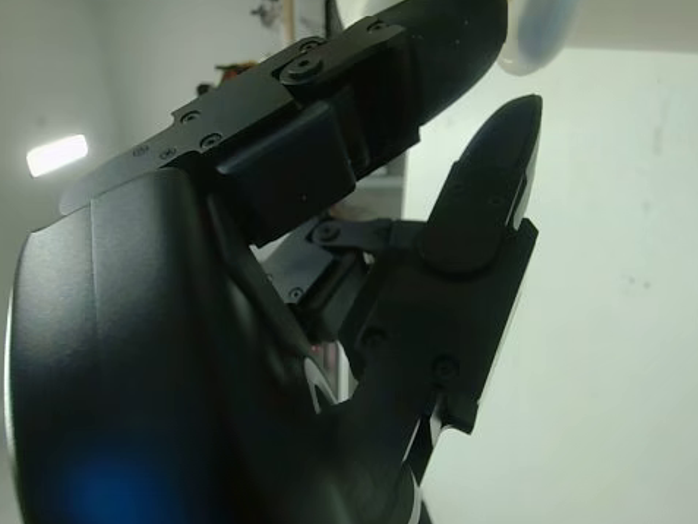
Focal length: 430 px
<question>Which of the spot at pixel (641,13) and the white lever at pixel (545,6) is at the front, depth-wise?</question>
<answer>The white lever at pixel (545,6)</answer>
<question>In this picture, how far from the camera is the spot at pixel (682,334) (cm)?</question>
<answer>19.9 cm</answer>
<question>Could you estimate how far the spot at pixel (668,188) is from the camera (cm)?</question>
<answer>20.2 cm</answer>
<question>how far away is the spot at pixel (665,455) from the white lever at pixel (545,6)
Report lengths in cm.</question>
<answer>22.1 cm</answer>
